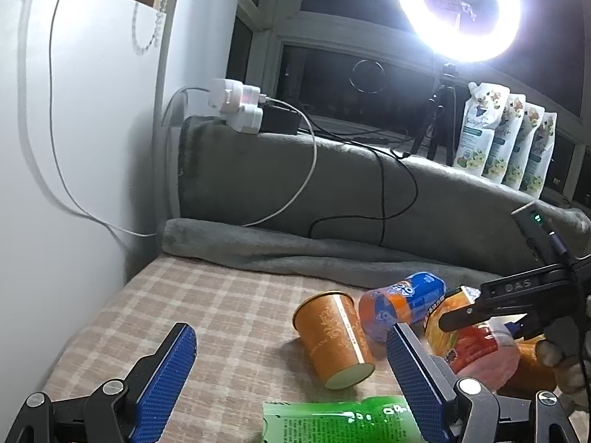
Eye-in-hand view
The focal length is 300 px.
which nearer the green bottle or the orange patterned cup = The green bottle.
breadth of the orange patterned cup = 5.9 centimeters.
